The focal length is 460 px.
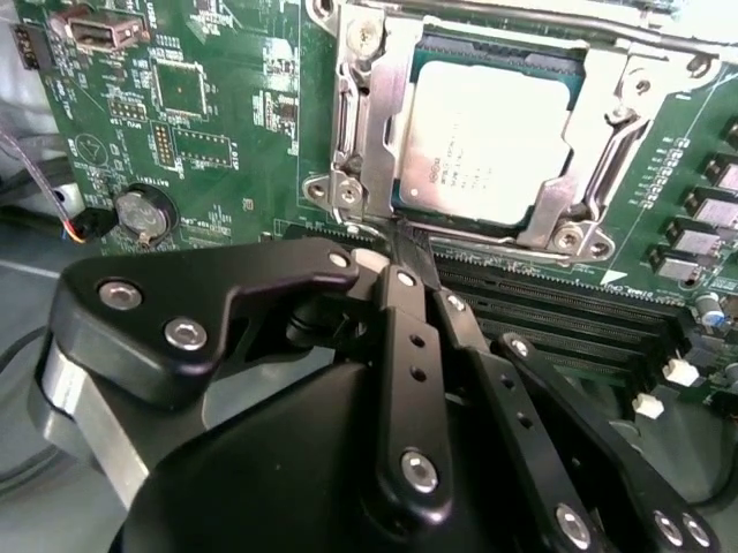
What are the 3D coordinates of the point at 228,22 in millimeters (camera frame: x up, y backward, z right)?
(70, -126, -39)

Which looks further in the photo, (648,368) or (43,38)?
(648,368)

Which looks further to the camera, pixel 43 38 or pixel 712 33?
pixel 43 38

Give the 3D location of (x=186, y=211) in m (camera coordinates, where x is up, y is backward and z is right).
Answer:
(0.024, -0.172, -0.069)

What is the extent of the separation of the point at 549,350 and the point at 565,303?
0.082ft

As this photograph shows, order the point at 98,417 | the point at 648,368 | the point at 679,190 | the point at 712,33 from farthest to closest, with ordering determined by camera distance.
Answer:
1. the point at 648,368
2. the point at 679,190
3. the point at 712,33
4. the point at 98,417

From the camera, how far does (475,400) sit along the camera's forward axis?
0.304 ft

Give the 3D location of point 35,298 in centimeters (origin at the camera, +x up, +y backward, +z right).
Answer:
(-1.1, -19.1, -14.1)

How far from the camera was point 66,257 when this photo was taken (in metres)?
0.209

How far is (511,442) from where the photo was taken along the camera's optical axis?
0.254 ft

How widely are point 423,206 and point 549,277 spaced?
0.053 metres

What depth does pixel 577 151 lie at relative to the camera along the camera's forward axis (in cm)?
12.2

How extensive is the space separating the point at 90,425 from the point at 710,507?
0.187 m

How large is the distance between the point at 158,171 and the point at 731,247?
19.0 centimetres

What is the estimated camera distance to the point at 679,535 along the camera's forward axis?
7.4cm

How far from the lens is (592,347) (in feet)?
0.554

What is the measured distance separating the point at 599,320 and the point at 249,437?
0.137 metres

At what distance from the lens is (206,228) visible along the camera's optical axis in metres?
0.176

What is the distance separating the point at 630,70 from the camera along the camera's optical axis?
0.357ft

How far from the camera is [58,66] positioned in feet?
0.477

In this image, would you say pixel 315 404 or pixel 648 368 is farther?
pixel 648 368

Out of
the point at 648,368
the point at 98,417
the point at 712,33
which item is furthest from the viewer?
the point at 648,368

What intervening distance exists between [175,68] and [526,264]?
128 millimetres
